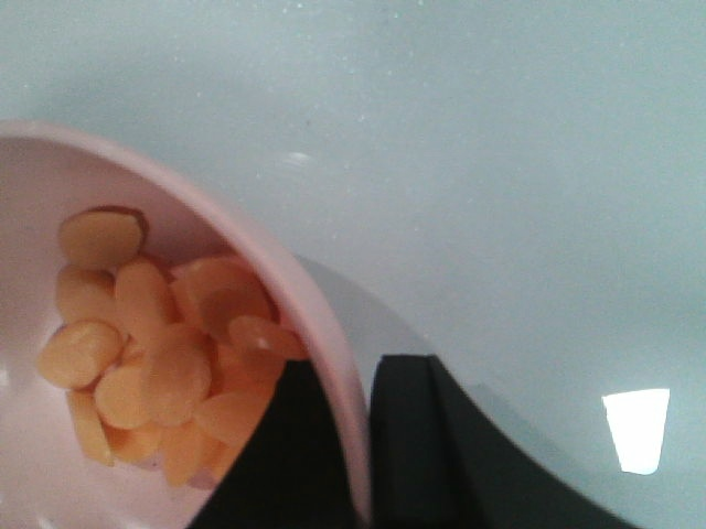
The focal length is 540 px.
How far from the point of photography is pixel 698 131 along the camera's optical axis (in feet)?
0.424

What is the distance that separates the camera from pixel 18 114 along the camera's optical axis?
0.176 m

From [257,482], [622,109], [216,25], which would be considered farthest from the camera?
[216,25]

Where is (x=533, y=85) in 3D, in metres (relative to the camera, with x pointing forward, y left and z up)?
(0.138, -0.046, 0.042)

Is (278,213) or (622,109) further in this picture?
(278,213)

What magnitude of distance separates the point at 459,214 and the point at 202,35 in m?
0.089

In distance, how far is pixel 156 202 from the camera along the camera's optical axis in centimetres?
13.6

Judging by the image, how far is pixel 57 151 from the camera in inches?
4.89

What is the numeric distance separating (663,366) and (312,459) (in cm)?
10.1

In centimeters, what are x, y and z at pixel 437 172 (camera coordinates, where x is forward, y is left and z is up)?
(14.6, -2.4, 2.1)

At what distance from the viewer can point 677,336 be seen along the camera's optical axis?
135mm

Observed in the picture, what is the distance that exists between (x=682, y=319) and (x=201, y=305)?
0.121 metres

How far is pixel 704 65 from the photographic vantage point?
0.418 ft

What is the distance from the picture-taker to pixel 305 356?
0.140 m

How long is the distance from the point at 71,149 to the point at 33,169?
0.036 ft

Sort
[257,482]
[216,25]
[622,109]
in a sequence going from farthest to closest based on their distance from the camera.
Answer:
1. [216,25]
2. [622,109]
3. [257,482]

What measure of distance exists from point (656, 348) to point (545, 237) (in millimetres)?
38

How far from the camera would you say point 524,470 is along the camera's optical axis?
0.247 feet

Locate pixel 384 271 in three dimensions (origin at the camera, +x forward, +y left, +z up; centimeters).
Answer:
(15.2, -1.0, -0.6)

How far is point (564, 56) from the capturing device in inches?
5.32

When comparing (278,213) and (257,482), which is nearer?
(257,482)

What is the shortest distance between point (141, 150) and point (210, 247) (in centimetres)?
4.4

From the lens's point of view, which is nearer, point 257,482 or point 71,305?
point 257,482
